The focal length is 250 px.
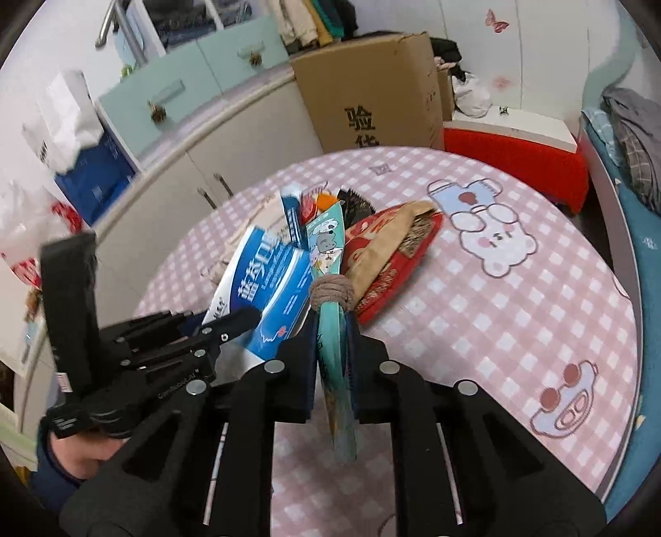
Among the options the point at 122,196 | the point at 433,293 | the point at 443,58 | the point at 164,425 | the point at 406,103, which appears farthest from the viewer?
the point at 443,58

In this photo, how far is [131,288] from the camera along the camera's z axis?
0.541 meters

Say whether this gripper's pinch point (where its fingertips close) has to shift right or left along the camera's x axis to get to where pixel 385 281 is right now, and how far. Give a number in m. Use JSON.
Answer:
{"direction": "right", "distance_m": 0.032}

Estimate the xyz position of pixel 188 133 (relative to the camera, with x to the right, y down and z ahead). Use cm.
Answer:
(-45.7, -38.6, 65.2)

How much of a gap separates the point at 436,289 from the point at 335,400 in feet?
0.421

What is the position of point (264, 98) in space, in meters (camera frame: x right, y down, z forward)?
(-0.230, -0.530, 0.729)

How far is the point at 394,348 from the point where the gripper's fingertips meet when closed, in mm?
66

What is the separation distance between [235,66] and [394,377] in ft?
3.246

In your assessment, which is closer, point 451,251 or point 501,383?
point 501,383

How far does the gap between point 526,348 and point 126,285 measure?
2.625 ft

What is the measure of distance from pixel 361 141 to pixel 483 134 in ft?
1.893

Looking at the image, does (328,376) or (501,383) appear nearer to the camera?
(328,376)

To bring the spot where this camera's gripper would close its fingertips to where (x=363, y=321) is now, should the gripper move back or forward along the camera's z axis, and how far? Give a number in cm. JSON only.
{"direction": "forward", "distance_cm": 3.4}

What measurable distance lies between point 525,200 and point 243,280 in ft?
0.925

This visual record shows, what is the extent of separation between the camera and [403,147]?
324mm

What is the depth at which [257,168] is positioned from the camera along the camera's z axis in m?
0.806

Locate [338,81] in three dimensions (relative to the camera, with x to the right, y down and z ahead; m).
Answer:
(0.021, -0.578, 0.715)

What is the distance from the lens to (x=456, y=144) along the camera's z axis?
100.0 centimetres

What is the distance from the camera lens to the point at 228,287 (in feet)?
0.583

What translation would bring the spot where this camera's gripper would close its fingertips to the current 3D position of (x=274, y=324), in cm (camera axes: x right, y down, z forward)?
(-4.6, 1.8, 6.1)

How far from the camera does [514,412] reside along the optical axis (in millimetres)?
108

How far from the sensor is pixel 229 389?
0.234ft

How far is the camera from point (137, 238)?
0.531m

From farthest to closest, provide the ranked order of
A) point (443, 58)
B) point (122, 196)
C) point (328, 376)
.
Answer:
point (443, 58)
point (122, 196)
point (328, 376)

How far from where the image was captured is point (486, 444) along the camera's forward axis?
4.2cm

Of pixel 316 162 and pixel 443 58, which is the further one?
pixel 443 58

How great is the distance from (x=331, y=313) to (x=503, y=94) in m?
1.480
